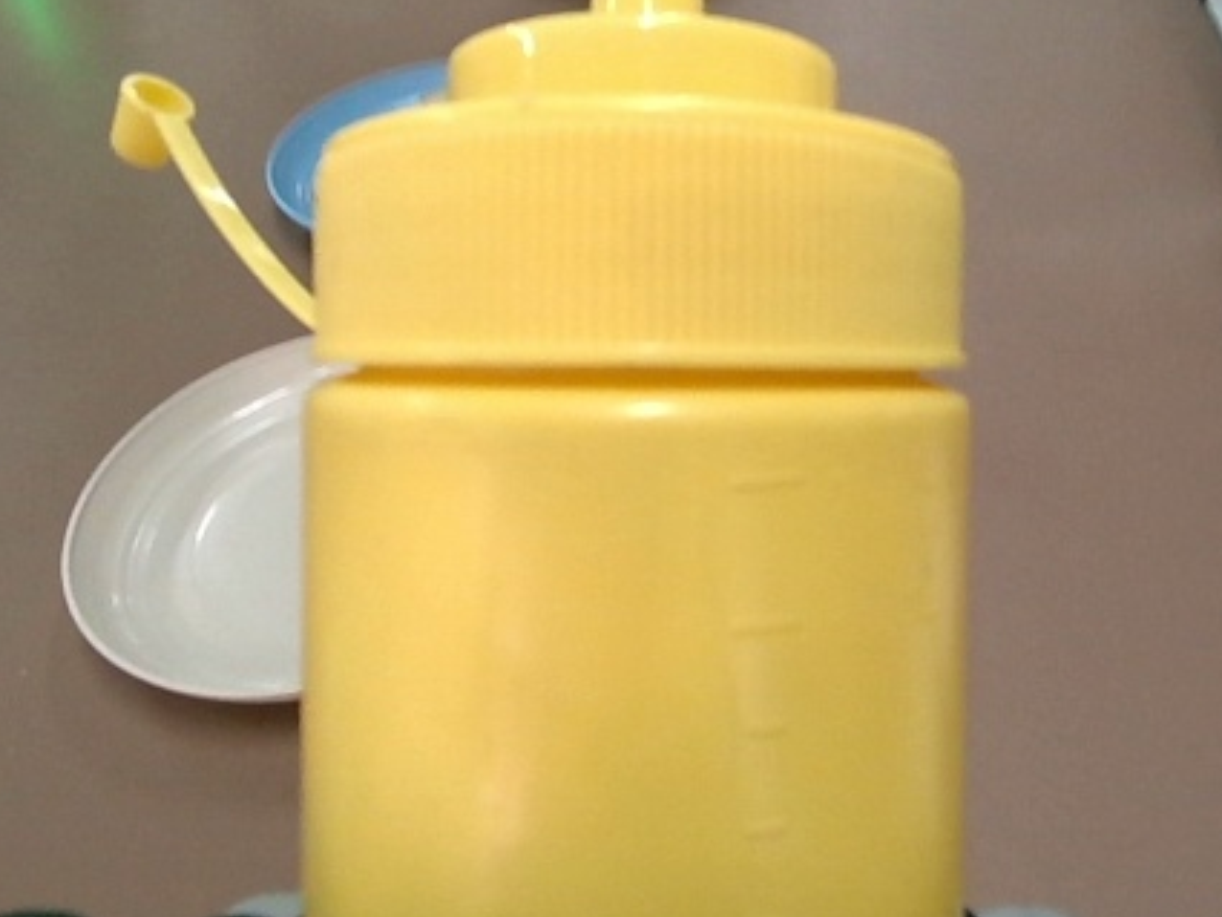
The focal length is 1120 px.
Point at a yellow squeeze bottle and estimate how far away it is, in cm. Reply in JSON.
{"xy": [636, 490], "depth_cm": 7.8}
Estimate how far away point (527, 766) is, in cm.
7.9
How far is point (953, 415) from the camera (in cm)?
9.8
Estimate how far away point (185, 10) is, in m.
0.845
